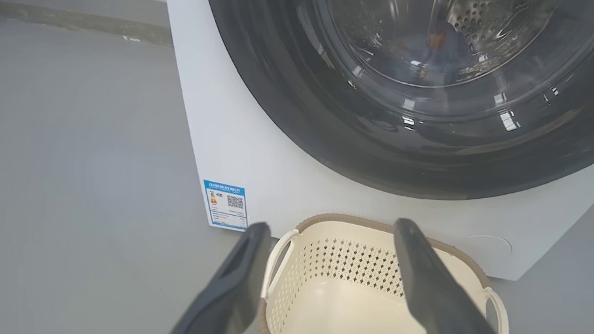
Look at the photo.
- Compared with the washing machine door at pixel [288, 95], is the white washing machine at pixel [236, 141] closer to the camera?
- No
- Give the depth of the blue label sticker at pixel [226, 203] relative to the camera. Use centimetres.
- 54.4 centimetres or so.
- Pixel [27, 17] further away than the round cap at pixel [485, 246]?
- Yes
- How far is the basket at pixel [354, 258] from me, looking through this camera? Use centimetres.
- About 50.5 centimetres from the camera.
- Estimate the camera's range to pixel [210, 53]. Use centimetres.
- It's 38.0 centimetres away.
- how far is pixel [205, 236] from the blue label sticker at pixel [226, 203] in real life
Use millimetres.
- Estimated: 93 millimetres.
